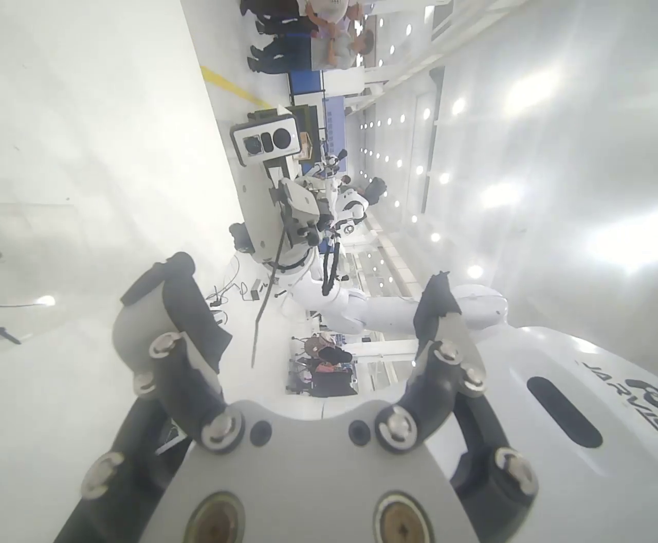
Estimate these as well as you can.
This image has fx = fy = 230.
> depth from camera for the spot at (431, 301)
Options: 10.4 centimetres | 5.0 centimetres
10.4 centimetres
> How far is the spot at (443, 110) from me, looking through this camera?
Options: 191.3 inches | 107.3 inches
191.3 inches
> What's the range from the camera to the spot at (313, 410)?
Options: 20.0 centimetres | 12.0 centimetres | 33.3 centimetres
33.3 centimetres
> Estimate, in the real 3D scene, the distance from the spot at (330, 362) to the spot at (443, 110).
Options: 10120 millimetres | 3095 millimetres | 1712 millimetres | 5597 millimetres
5597 millimetres
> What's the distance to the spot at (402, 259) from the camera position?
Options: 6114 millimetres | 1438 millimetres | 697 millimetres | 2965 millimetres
6114 millimetres
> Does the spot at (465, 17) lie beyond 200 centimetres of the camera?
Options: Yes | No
Yes
